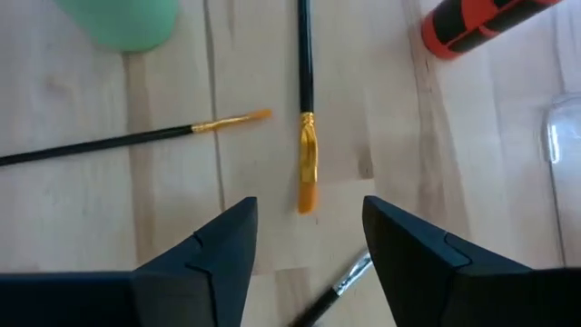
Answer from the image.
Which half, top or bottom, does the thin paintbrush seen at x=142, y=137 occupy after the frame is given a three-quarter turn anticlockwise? Top.
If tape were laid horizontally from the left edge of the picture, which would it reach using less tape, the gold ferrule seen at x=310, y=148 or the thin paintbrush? The thin paintbrush.
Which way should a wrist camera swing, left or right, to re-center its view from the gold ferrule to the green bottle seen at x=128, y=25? Left.
